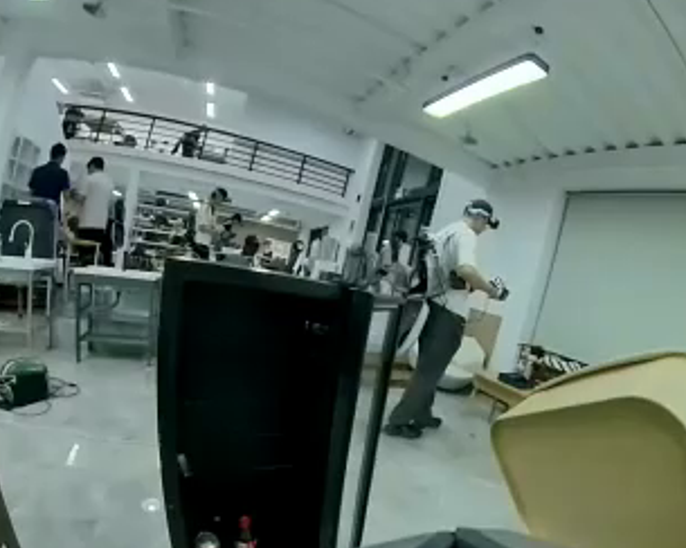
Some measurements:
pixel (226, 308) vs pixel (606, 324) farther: Pixel (606, 324).
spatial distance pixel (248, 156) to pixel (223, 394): 5.87 m.
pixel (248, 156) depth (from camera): 6.04 m.
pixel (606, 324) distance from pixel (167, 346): 3.39 m.
